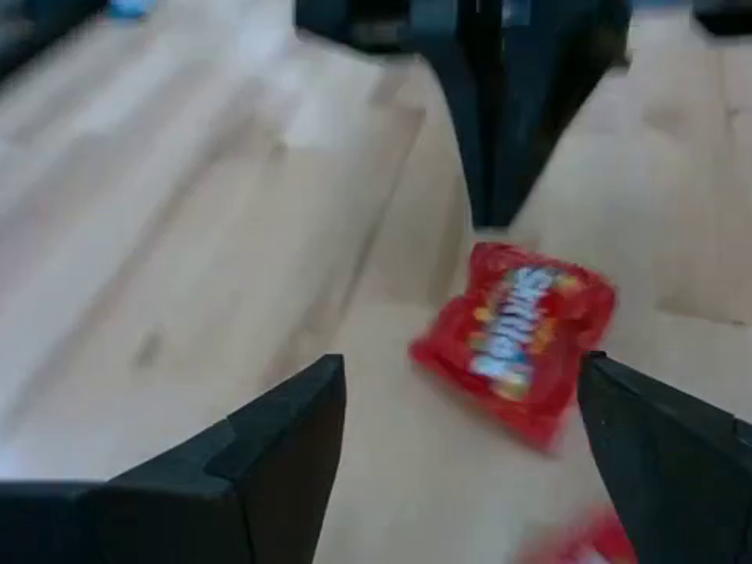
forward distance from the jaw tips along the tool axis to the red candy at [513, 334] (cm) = 7
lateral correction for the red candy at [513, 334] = right
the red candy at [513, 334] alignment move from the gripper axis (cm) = right by 2, down by 2
